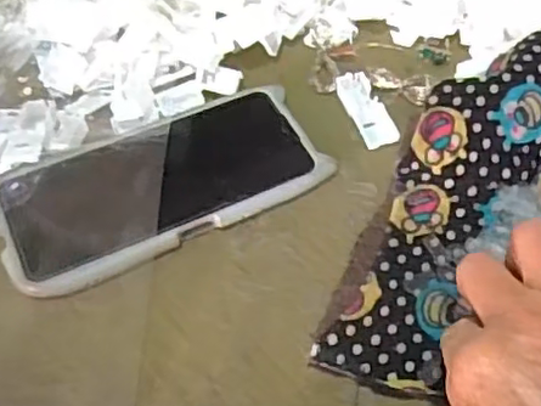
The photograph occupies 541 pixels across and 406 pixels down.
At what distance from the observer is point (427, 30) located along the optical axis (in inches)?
19.17

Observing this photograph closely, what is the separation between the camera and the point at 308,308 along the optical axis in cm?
37.1

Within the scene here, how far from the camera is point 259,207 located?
40.7 cm

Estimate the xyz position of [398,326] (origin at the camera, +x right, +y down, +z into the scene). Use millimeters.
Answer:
(61, 59, 358)

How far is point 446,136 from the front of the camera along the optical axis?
40.0 cm

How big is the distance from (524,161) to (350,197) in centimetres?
9.7

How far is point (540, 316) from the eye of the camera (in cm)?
26.4

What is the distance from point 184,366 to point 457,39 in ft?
0.902

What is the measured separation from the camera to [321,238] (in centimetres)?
40.2

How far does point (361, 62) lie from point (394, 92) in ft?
0.112

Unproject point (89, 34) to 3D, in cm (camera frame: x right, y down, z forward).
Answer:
(-11.0, -10.3, 46.8)

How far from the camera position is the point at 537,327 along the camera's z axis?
10.30 inches

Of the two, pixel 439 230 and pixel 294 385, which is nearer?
pixel 294 385

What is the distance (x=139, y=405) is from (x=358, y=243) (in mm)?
134

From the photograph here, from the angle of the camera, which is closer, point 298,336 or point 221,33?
point 298,336

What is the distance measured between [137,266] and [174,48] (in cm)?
15.2

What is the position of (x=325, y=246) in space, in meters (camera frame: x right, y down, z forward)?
(0.029, 0.023, 0.399)

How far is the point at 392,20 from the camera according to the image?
499mm

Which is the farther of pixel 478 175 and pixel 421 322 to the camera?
pixel 478 175

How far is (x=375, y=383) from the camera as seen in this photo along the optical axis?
345 mm

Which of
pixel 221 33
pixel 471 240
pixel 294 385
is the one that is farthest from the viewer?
pixel 221 33

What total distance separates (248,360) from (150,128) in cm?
15.9

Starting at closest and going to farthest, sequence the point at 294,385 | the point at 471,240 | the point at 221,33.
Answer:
1. the point at 294,385
2. the point at 471,240
3. the point at 221,33
